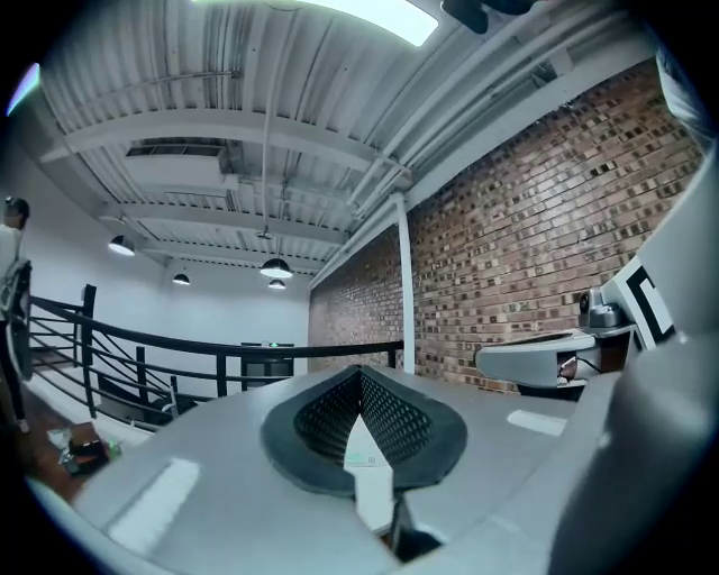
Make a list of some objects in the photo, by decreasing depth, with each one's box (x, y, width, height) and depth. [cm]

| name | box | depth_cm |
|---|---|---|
| black pendant lamp | [261, 258, 32, 21] | 235.4 |
| white pipe | [391, 193, 25, 181] | 144.7 |

